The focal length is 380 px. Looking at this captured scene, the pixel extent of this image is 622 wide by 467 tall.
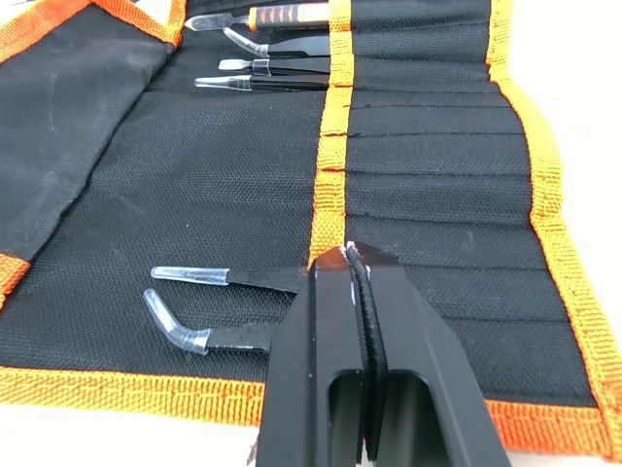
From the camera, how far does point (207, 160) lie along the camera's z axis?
13.8 centimetres

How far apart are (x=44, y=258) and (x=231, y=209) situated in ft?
0.200

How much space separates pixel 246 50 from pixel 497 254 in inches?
5.64

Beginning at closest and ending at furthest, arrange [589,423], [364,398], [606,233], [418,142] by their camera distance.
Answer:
1. [364,398]
2. [589,423]
3. [606,233]
4. [418,142]

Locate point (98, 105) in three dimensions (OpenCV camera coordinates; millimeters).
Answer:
(-91, -52, 159)

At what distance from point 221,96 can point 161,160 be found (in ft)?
0.145

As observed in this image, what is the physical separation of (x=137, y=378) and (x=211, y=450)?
0.026 m

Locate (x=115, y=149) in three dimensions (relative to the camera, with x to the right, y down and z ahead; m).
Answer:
(-0.078, -0.031, 0.148)

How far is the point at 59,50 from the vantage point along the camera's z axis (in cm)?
16.6

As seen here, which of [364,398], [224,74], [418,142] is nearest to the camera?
[364,398]

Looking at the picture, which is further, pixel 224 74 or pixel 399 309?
pixel 224 74

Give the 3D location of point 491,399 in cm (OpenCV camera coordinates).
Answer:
(3.9, 3.7, 8.5)

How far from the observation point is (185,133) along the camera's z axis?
0.147 metres

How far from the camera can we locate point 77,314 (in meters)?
0.106

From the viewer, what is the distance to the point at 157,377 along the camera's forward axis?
0.307 feet

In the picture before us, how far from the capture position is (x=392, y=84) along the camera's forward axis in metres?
0.161

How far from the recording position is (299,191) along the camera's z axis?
12.7cm

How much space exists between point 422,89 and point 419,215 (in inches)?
2.75

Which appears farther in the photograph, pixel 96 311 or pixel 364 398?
pixel 96 311

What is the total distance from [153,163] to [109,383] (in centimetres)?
7.7

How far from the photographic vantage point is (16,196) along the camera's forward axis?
12.6 centimetres

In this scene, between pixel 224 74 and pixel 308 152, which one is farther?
pixel 224 74

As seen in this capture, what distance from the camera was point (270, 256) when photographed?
0.380 ft
